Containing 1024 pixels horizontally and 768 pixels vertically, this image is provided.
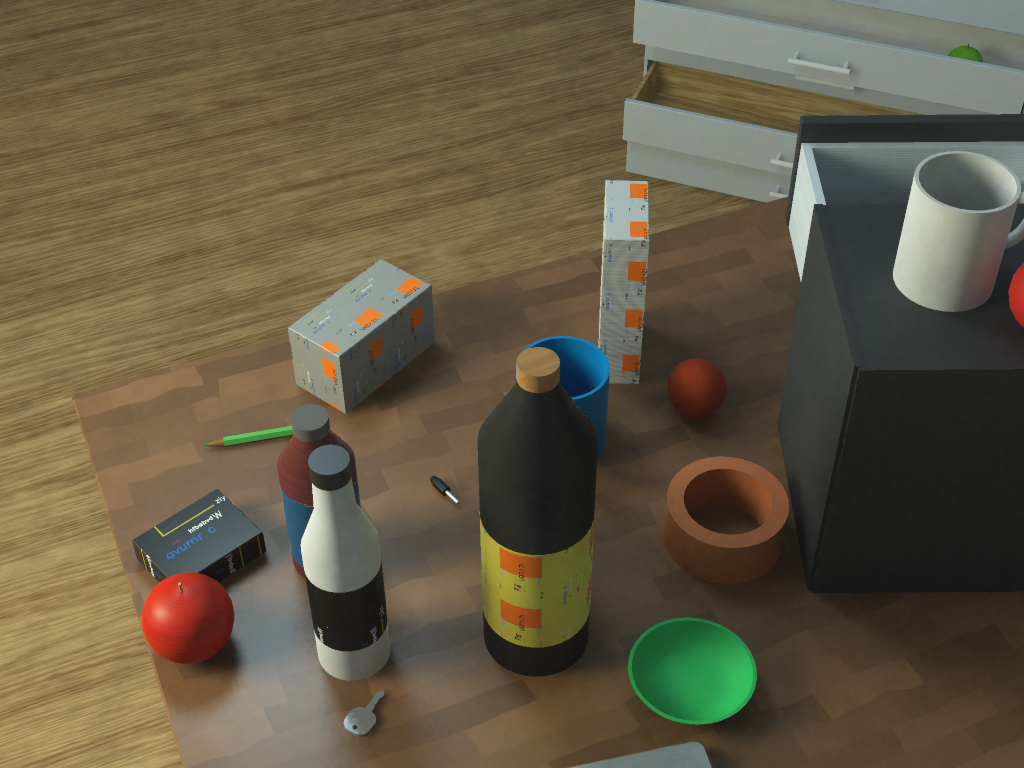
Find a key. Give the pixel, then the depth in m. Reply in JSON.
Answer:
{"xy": [363, 717], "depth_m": 1.187}

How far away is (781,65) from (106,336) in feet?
4.42

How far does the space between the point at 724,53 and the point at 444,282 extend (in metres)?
0.68

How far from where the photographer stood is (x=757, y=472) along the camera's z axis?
4.312 ft

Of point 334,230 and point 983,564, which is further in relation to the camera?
point 334,230

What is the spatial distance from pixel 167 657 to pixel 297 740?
0.416ft

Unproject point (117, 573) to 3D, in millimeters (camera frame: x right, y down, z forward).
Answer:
(-618, 297, 2339)

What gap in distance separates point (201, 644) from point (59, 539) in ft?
4.23

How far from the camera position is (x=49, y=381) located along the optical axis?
8.708 ft

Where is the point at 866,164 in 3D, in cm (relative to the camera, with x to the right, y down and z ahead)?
(32.4, -20.1, 136.5)

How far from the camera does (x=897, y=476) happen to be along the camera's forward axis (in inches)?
46.30

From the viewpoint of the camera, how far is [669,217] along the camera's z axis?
2985 mm

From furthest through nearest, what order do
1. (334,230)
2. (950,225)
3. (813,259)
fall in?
(334,230)
(813,259)
(950,225)

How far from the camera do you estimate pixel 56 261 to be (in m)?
2.90

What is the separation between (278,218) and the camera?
2991 mm

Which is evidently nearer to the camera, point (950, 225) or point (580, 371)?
point (950, 225)

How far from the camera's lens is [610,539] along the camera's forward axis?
132.3cm

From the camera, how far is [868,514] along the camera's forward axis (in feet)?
3.96
